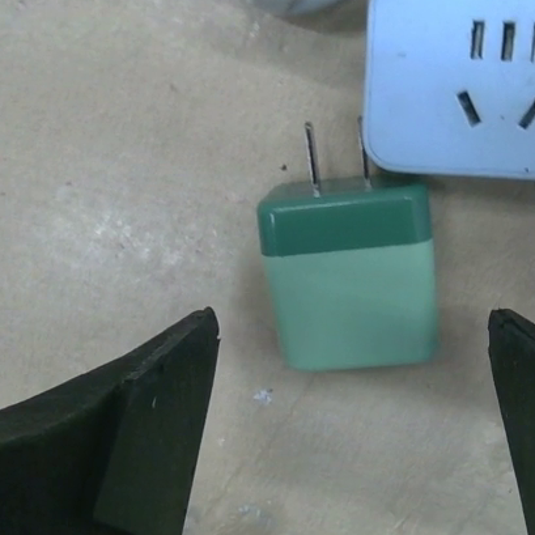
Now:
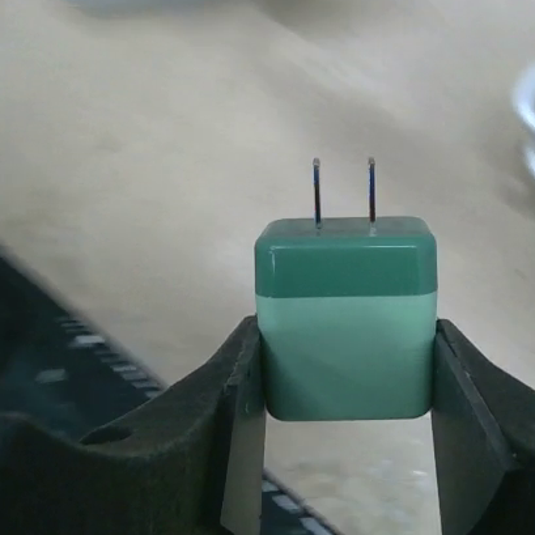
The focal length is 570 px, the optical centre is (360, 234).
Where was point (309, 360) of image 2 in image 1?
moved
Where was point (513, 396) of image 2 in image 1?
on the gripper
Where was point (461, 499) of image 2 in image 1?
on the gripper
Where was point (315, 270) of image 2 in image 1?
moved
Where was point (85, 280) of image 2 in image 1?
out of view
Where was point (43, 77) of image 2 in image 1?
out of view
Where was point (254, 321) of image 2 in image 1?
on the gripper
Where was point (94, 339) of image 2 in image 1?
out of view
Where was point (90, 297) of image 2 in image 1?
out of view
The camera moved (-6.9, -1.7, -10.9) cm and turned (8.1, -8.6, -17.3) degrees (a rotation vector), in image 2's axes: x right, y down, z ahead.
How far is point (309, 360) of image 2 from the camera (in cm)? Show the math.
Same point in image 1: it moved, so can't triangulate
Estimated depth ≈ 12.8 cm
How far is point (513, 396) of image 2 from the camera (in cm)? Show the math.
Same point in image 1: it moves with the camera, so can't triangulate
Estimated depth ≈ 9.1 cm
